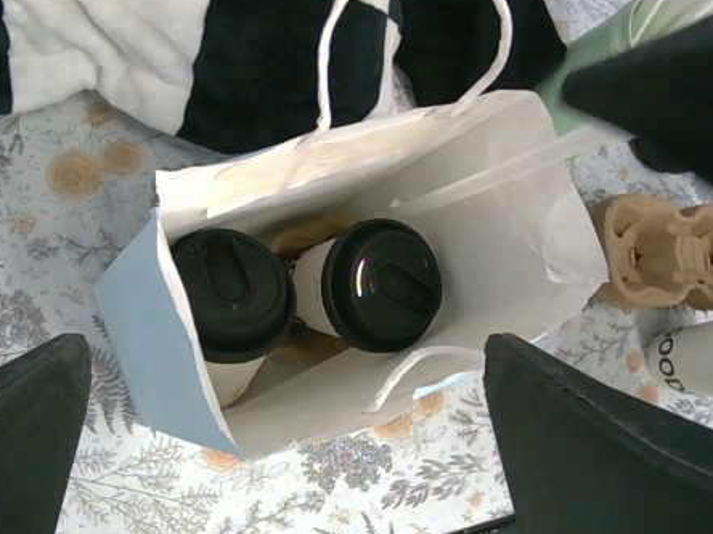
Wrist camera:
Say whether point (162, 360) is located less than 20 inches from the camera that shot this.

yes

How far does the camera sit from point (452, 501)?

~24.2 inches

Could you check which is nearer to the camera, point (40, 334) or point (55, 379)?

point (55, 379)

